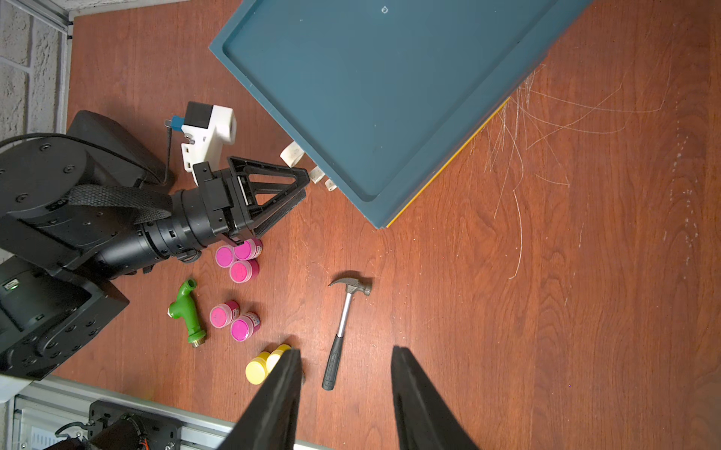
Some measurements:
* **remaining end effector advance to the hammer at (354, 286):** 23.4 cm
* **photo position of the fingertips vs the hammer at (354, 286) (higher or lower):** lower
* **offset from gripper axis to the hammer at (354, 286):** 0.7 cm right, 16.2 cm down
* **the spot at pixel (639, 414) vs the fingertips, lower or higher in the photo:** lower
